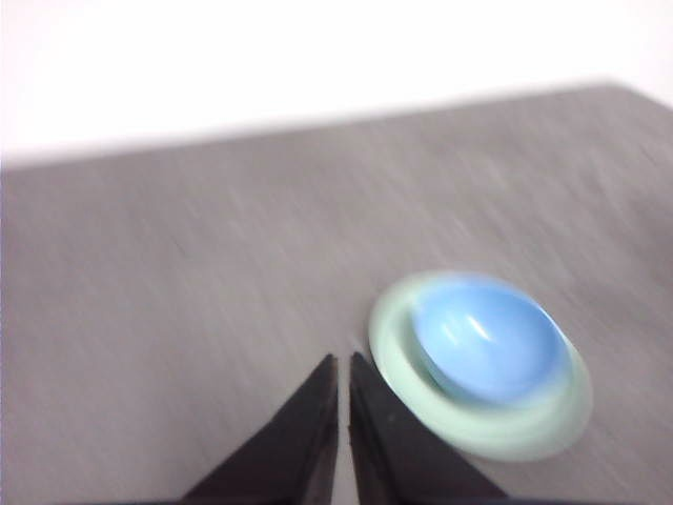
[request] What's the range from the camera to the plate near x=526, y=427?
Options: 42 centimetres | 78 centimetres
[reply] 42 centimetres
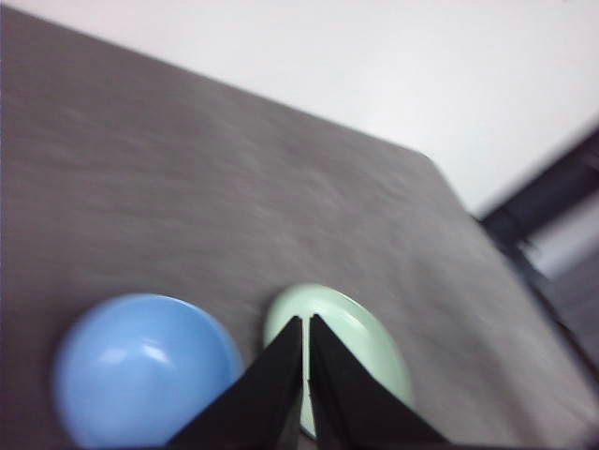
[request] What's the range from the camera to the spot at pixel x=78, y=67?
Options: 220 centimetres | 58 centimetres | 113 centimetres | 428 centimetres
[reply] 58 centimetres
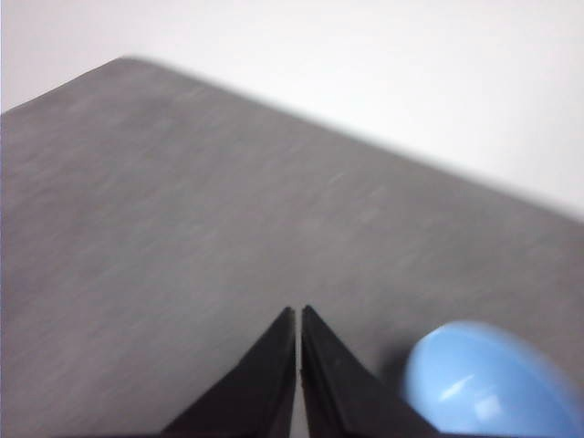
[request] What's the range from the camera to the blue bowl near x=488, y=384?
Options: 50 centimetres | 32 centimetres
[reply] 32 centimetres
